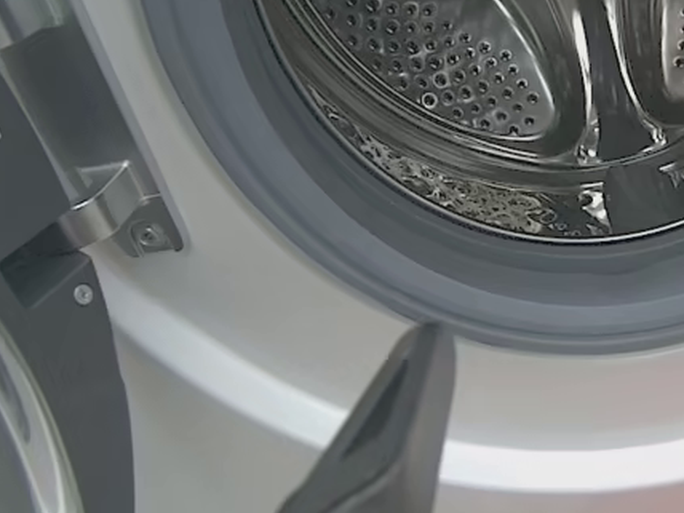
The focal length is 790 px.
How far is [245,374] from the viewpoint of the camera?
37.3 centimetres

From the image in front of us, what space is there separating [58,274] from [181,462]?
5.33 inches

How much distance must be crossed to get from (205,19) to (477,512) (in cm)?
25.6

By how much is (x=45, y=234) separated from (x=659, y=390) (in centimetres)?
25.7

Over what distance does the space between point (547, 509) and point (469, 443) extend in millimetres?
51

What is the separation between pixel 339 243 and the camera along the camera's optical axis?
33.5 centimetres

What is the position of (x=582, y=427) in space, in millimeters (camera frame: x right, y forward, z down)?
(114, 371, 85)

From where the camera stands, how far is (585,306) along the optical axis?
1.107 feet

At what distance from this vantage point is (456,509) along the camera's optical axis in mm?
391

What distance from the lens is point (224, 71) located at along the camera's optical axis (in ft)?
0.973

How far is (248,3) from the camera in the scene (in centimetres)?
29.7

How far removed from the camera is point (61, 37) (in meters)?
0.292

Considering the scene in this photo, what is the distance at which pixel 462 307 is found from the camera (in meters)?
0.345

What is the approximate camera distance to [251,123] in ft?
1.011

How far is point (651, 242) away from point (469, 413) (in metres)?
0.119

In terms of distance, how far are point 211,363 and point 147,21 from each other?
0.483 ft

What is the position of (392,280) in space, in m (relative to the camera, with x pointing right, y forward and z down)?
(0.022, 0.342, 0.011)

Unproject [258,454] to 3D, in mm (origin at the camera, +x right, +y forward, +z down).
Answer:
(-34, 384, 89)
